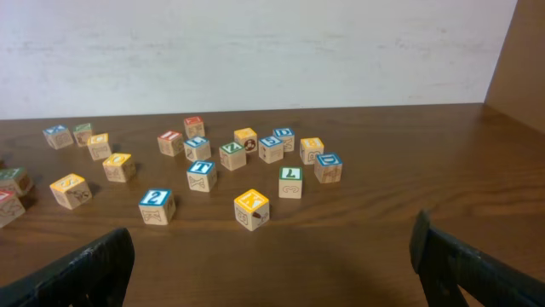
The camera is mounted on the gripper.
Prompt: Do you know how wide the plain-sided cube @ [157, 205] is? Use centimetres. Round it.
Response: 4

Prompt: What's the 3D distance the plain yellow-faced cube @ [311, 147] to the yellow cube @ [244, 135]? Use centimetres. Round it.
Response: 11

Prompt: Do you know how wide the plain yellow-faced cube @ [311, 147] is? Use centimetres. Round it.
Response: 4

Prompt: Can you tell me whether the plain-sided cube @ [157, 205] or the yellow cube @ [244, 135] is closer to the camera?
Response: plain-sided cube

